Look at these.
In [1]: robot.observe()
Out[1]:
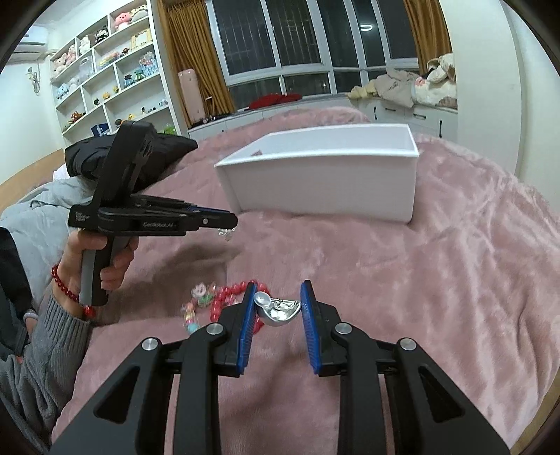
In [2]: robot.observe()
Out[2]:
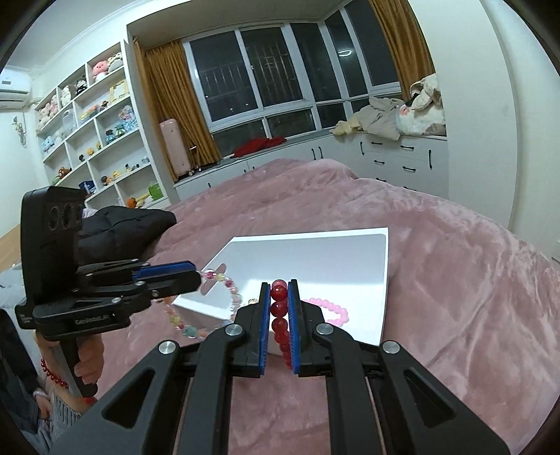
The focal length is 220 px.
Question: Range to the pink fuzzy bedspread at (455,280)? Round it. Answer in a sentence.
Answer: The pink fuzzy bedspread at (455,280) lies at roughly 24 centimetres from the camera.

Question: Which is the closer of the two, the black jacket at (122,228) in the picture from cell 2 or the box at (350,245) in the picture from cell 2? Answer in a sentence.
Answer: When the black jacket at (122,228) in the picture from cell 2 and the box at (350,245) in the picture from cell 2 are compared by distance to the camera, the closer is the box.

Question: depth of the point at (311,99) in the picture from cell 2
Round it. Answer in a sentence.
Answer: The point at (311,99) in the picture from cell 2 appears at a camera distance of 237 centimetres.

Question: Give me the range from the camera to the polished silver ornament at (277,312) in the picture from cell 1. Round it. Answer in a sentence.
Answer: The estimated depth of the polished silver ornament at (277,312) in the picture from cell 1 from the camera is 11 centimetres.

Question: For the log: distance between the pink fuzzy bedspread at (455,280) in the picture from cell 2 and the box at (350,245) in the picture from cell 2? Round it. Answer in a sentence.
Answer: The distance separating the pink fuzzy bedspread at (455,280) in the picture from cell 2 and the box at (350,245) in the picture from cell 2 is roughly 19 centimetres.

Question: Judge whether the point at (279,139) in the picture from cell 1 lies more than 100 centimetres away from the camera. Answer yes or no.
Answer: no

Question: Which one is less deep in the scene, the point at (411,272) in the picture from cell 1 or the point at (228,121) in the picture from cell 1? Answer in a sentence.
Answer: Comparing the point at (411,272) in the picture from cell 1 and the point at (228,121) in the picture from cell 1, the smaller distance from the camera belongs to the point at (411,272) in the picture from cell 1.

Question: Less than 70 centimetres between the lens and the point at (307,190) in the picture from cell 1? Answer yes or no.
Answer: yes

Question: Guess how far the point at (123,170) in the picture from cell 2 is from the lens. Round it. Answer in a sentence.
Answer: The camera sees the point at (123,170) in the picture from cell 2 at a depth of 134 centimetres.

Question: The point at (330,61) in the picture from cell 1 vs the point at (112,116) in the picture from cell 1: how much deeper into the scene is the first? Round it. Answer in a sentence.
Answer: The point at (330,61) in the picture from cell 1 is more remote from the camera than the point at (112,116) in the picture from cell 1 by 91 centimetres.

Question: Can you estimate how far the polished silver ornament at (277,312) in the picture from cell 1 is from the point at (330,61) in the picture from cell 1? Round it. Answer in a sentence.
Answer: The straight-line distance between the point at (330,61) in the picture from cell 1 and the polished silver ornament at (277,312) in the picture from cell 1 is 306 centimetres.

